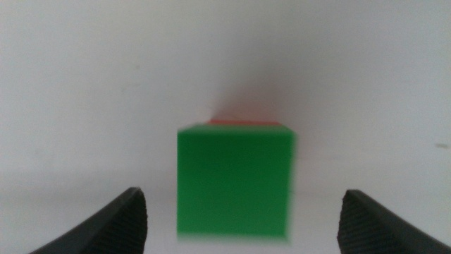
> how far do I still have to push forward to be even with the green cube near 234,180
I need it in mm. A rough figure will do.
14
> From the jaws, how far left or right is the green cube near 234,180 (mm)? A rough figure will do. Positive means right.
-2
